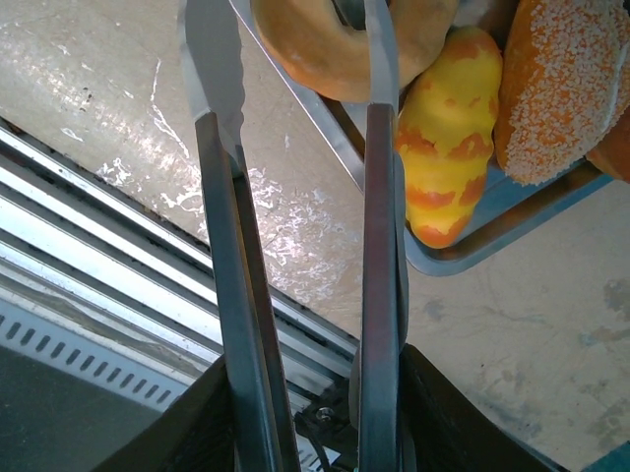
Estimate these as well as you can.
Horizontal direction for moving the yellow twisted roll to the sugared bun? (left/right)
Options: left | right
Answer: right
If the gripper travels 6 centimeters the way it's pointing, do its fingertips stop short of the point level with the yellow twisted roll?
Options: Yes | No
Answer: Yes
